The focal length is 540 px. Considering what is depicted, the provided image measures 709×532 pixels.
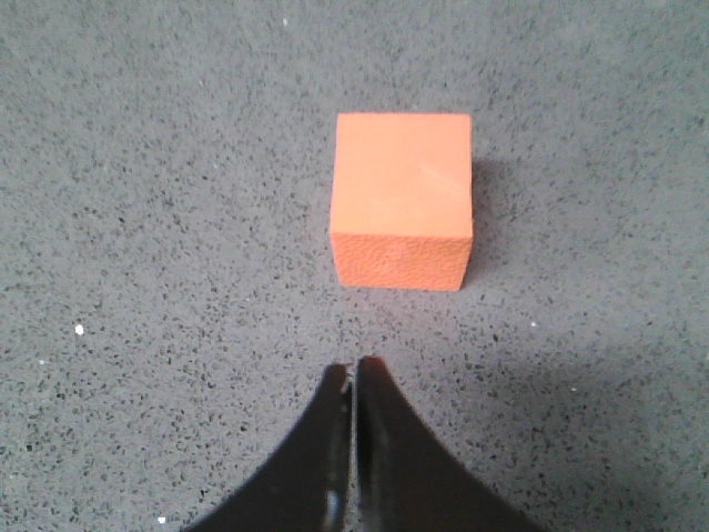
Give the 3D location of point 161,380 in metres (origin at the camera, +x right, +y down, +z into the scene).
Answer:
(-0.091, 0.054, 0.259)

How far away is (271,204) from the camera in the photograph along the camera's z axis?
29.9 cm

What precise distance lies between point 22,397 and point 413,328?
0.187m

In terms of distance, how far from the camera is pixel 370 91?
0.330 meters

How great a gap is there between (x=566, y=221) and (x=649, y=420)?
0.334ft

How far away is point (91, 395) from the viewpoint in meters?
0.258

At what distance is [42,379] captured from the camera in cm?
26.2

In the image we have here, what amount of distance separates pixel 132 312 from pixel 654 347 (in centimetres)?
25.0

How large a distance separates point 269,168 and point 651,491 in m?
0.240

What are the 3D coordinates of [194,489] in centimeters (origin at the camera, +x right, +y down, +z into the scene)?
(-6.9, 9.6, 23.9)

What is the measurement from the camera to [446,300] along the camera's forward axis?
10.65 inches

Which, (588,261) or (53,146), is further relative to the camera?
(53,146)

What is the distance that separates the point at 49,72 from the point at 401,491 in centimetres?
37.6

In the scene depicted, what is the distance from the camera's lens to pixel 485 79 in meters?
0.330

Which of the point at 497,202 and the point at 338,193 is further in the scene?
the point at 497,202

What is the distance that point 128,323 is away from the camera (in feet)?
0.894

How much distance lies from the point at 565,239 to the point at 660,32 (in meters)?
0.164

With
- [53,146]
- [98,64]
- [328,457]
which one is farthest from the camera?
[98,64]

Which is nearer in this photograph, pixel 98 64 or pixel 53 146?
pixel 53 146

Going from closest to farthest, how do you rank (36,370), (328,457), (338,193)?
(328,457)
(338,193)
(36,370)

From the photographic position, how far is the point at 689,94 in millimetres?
317

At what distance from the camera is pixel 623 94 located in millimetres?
319

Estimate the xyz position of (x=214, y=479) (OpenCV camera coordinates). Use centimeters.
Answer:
(-6.1, 9.2, 24.0)
